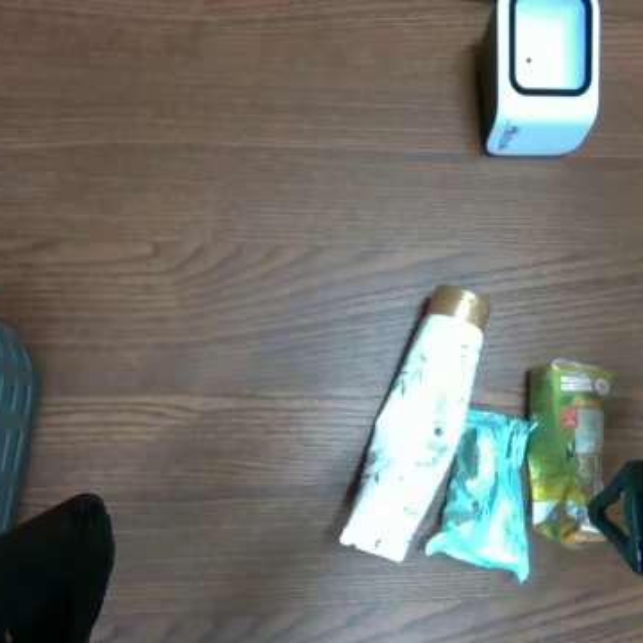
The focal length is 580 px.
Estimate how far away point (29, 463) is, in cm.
42.1
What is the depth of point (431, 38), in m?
0.544
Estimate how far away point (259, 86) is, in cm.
50.8
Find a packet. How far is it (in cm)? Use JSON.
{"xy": [481, 536], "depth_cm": 42.5}
